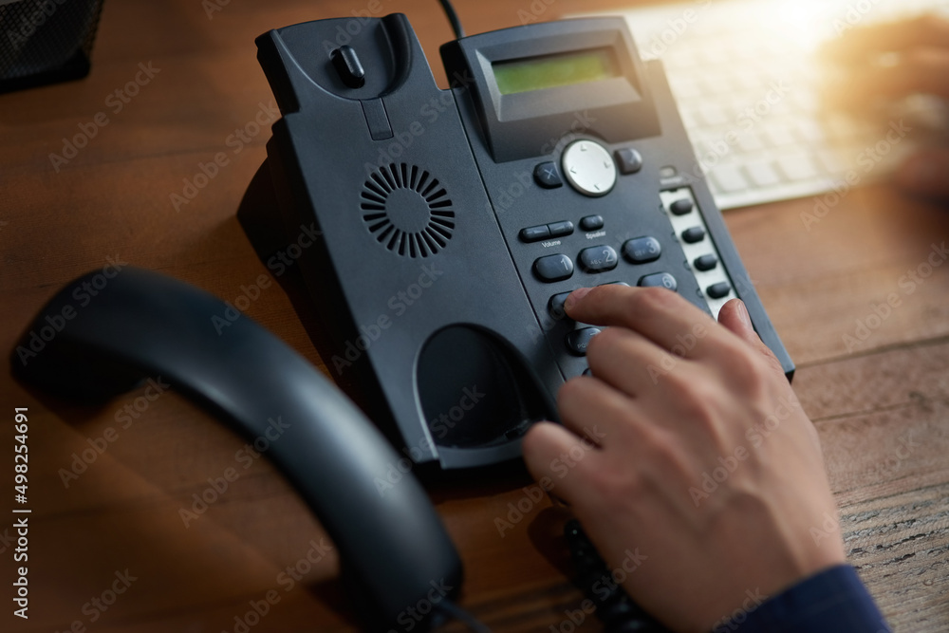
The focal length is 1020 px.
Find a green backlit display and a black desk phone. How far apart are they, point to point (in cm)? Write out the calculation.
Green backlit display: at (553, 70), depth ≈ 44.2 cm
Black desk phone: at (481, 212), depth ≈ 40.2 cm
Difference in the image plane ≈ 7.2 cm
Depth difference = 44.2 - 40.2 = 4.0 cm
Distance = √(difference in the image plane² + depth difference²) = √(7.2² + 4.0²) = 8.2 cm
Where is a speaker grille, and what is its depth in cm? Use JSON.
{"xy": [412, 221], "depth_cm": 38.8}
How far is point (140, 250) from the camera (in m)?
0.424
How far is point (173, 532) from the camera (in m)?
0.357
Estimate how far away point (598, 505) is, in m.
0.349
